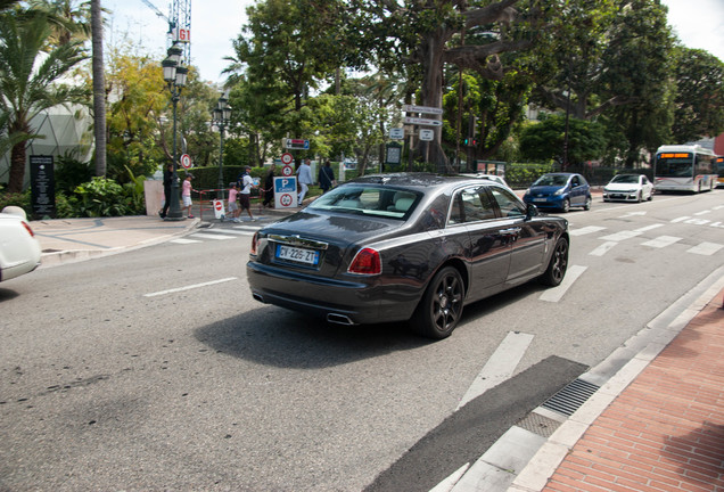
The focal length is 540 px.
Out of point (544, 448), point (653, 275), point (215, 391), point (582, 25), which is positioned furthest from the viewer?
point (582, 25)

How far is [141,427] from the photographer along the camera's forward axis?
3.45 m

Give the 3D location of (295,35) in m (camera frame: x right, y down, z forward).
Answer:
(-3.46, -10.93, 28.23)

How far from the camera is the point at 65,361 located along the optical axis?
4570 mm

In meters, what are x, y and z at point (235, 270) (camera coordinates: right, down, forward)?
(-2.09, 0.40, 8.95)

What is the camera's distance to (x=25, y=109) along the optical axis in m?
18.2

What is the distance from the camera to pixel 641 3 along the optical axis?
1494 inches

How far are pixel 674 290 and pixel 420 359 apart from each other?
216 inches

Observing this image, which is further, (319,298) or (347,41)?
(347,41)

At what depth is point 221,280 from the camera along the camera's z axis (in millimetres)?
8070

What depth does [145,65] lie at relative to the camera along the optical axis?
3133 cm

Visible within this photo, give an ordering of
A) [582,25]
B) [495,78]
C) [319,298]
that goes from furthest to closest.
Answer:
[495,78]
[582,25]
[319,298]

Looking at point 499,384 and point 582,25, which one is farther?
point 582,25

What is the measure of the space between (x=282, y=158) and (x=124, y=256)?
11843mm

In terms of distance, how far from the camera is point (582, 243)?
12.8 m

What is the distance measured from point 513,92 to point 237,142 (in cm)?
2239

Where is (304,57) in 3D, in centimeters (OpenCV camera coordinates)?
(-300, -984, 2834)

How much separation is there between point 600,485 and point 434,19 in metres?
21.8

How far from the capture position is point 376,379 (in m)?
4.38

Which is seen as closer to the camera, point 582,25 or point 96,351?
point 96,351

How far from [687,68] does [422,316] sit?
2358 inches

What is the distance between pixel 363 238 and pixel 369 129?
36.1 m

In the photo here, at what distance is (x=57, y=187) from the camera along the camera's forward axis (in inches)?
768
